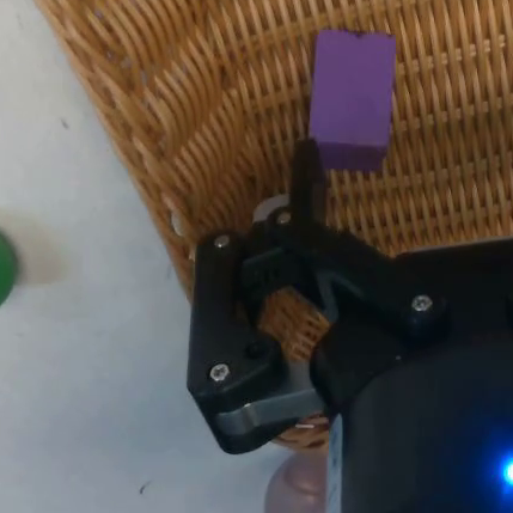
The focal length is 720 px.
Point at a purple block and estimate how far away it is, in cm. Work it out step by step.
Position in the image: (353, 87)
Endpoints: (347, 169), (356, 33)
Span in the image = sqrt((356 - 347)^2 + (169 - 33)^2) = 136 px
Actual span ≈ 5.3 cm
Depth = focal length * actual span / span in the image = 720 * 5.3 / 136 = 28.1 cm
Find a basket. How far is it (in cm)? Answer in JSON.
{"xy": [185, 35], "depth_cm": 25.6}
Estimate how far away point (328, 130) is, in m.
0.267
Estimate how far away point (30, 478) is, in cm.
44.3
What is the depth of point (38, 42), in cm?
28.4
